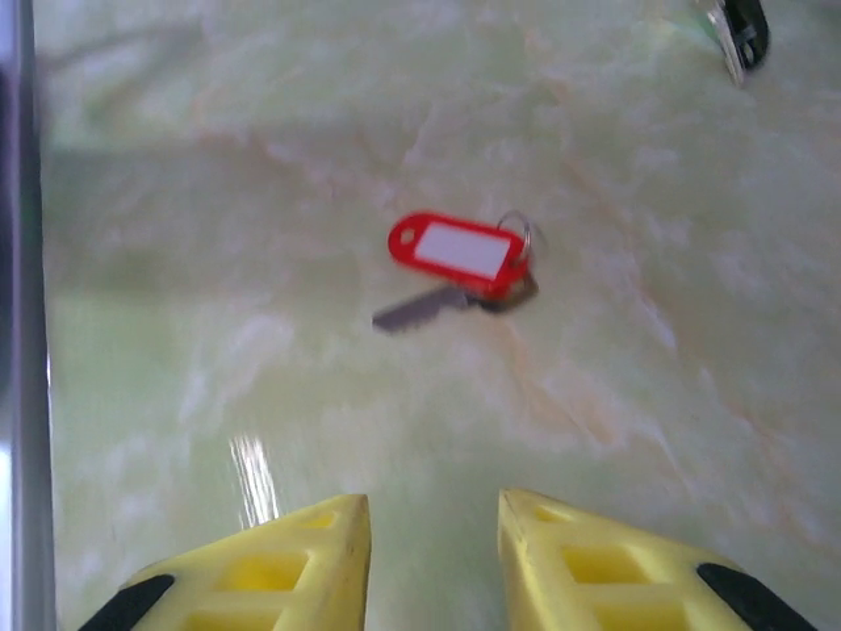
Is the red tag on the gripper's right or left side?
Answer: right
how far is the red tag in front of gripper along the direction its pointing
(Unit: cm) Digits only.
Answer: 8.7
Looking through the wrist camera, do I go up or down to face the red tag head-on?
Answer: up
